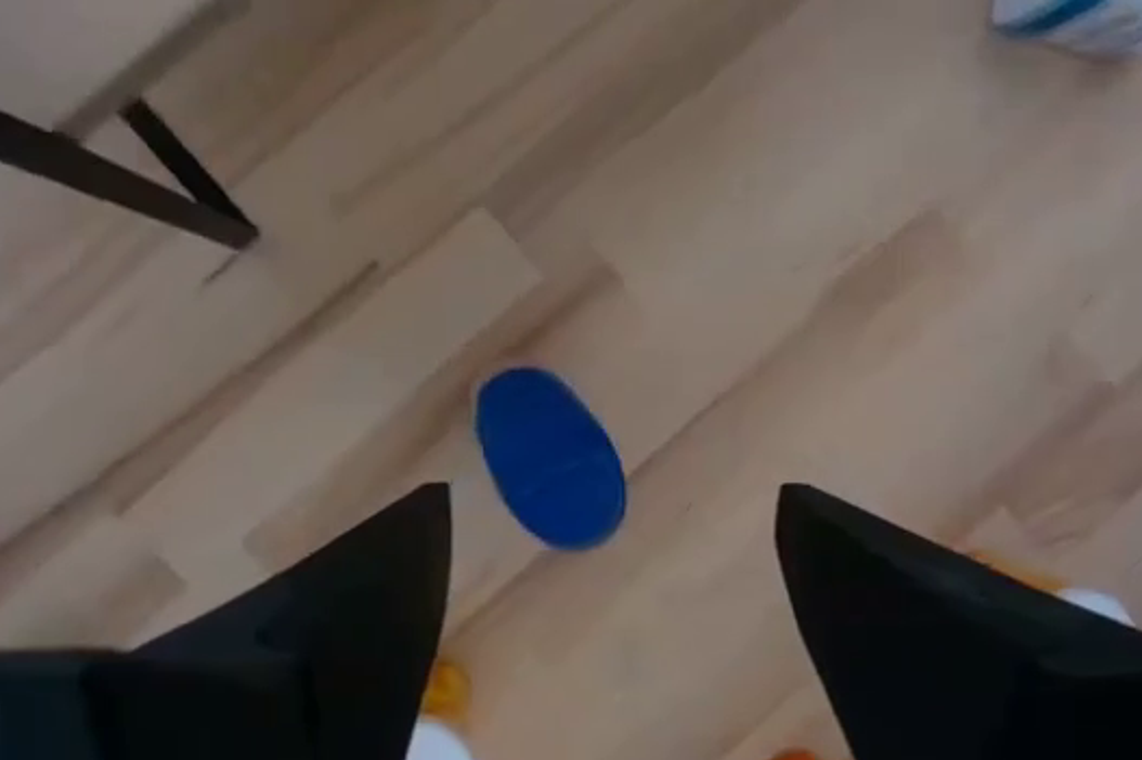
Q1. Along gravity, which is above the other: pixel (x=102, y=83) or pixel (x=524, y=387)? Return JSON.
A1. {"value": "pixel (x=102, y=83)"}

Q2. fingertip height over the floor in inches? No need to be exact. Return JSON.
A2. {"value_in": 8}

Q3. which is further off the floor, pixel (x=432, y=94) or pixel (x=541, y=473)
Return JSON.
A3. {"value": "pixel (x=541, y=473)"}

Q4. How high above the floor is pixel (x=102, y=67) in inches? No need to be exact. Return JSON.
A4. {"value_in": 6}

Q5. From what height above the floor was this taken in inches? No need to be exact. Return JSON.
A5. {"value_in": 12}

